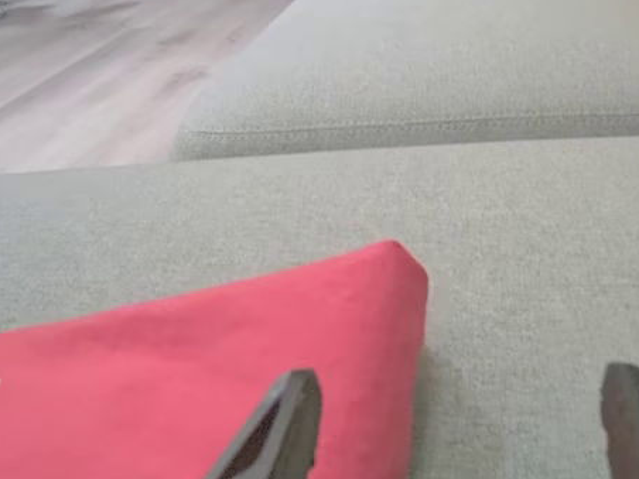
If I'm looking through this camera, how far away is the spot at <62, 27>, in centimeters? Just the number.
298.8
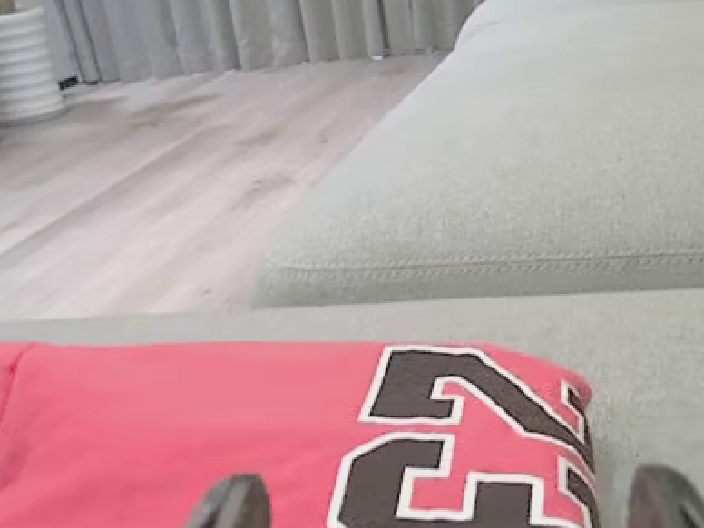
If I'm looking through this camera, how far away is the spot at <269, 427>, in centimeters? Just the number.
24.9
